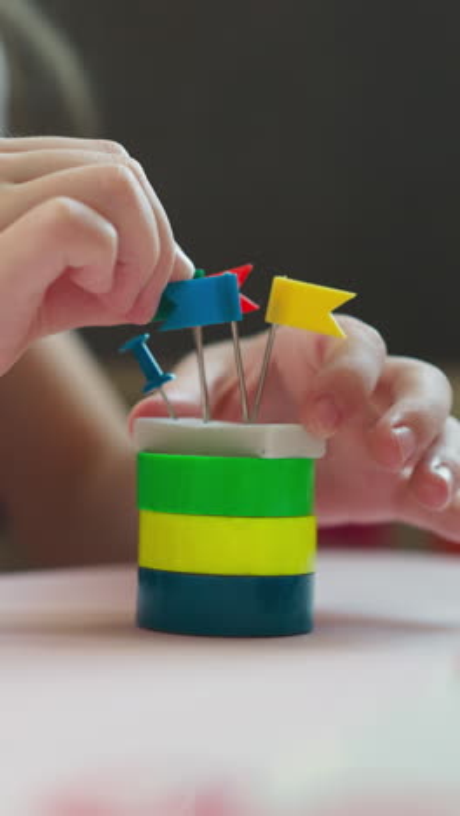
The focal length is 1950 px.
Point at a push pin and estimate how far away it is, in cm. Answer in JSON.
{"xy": [150, 368], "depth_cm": 40.8}
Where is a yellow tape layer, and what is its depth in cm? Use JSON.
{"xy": [227, 544], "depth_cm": 38.7}
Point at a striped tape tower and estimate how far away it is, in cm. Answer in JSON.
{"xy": [225, 537], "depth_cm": 38.7}
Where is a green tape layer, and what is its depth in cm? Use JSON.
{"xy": [225, 485], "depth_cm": 38.6}
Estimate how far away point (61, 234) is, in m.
0.356
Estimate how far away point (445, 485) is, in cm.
41.6
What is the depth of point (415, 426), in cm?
41.6
